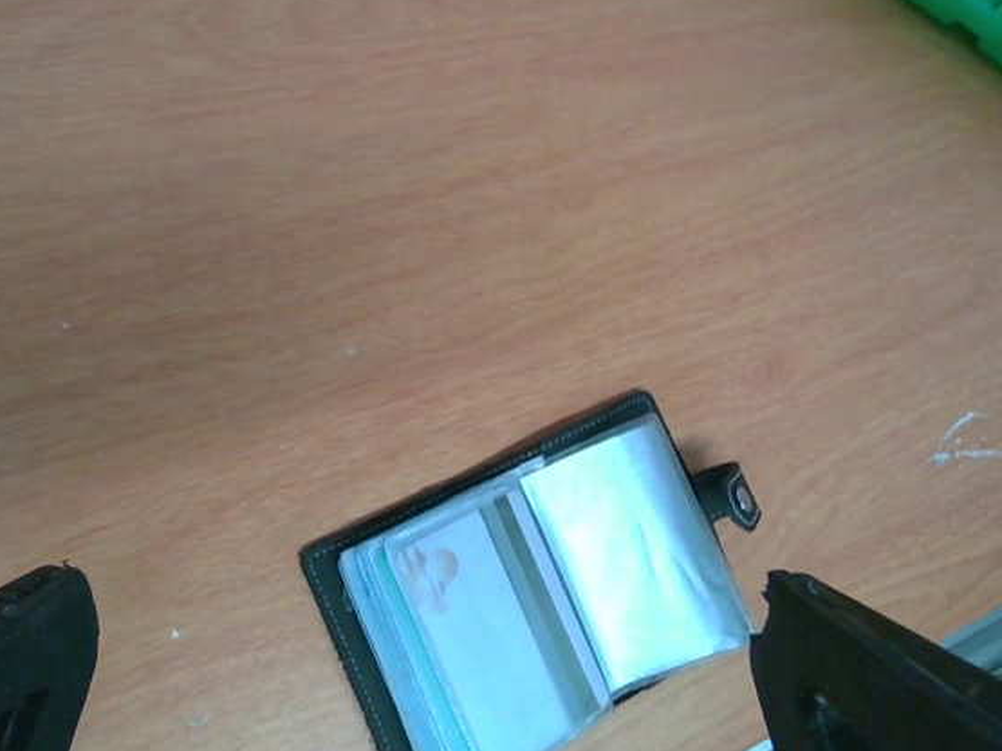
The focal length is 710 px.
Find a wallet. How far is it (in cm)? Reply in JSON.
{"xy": [529, 591], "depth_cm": 25.6}
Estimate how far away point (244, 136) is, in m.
0.27
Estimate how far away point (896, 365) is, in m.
0.34
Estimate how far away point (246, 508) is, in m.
0.25
